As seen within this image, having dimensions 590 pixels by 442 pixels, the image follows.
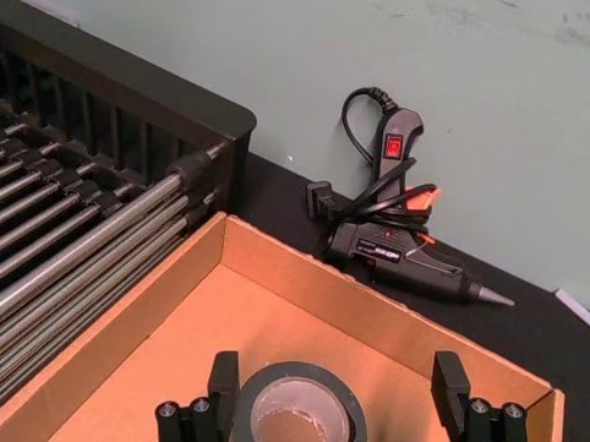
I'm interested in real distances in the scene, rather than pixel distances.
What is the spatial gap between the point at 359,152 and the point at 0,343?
24.6 cm

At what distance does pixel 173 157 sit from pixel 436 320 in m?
0.19

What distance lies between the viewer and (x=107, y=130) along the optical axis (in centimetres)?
31.7

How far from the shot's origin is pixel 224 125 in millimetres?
257

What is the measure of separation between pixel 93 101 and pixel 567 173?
0.961 feet

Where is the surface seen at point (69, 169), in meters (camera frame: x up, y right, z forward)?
(0.033, -0.145, 0.317)

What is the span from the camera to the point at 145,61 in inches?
11.37

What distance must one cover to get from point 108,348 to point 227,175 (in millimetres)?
105

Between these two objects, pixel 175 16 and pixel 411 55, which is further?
pixel 175 16

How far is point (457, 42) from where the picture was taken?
0.898 feet

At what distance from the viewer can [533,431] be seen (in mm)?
224

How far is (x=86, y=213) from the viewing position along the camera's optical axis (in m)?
0.29

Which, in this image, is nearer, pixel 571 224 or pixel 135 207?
pixel 135 207

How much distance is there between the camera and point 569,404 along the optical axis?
26.9cm

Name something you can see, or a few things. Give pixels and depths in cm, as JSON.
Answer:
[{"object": "brown box", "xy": [134, 410], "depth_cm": 22.4}, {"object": "silver tape", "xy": [299, 427], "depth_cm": 23.2}]

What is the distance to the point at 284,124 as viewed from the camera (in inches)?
14.39

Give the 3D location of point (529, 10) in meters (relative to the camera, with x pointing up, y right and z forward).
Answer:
(0.112, 0.124, 0.247)
